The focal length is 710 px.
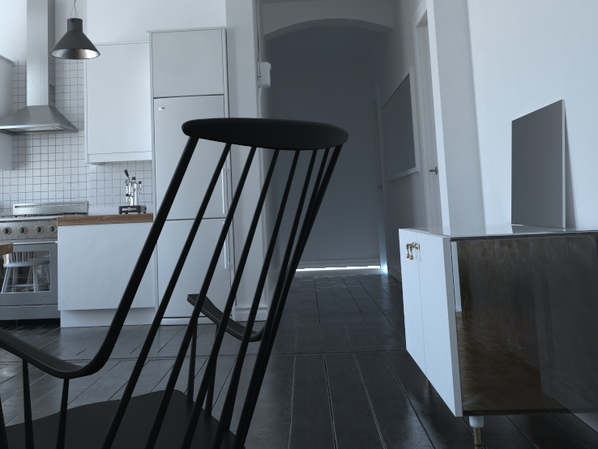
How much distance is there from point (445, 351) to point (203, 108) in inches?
138

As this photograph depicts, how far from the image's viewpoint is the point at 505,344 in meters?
7.31

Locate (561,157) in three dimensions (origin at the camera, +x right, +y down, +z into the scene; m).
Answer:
(1.03, -0.27, 2.84)

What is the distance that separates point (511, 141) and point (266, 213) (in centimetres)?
344

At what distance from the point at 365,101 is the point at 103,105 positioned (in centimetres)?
532

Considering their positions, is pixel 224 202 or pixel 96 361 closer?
pixel 96 361

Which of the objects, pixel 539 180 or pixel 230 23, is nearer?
pixel 539 180

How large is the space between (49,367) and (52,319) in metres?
5.20

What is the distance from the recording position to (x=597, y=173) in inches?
102

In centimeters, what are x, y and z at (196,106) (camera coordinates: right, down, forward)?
(-83, -95, 566)

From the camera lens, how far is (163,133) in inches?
224

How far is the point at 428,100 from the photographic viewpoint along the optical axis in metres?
5.98

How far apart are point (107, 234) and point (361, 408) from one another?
317 cm

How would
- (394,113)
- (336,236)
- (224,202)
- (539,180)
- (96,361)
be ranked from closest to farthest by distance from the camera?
(96,361) < (539,180) < (224,202) < (394,113) < (336,236)

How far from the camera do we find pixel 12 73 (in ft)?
21.4

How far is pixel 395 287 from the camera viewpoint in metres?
7.76

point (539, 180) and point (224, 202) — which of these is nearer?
point (539, 180)

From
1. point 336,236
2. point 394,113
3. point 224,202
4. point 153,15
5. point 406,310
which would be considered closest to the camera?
point 406,310

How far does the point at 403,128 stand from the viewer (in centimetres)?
711

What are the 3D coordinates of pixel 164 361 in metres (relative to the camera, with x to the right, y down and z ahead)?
(-0.79, 0.80, 4.31)

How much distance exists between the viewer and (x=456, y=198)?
428cm

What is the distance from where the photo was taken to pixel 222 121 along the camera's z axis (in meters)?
1.13

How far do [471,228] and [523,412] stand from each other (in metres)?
1.38
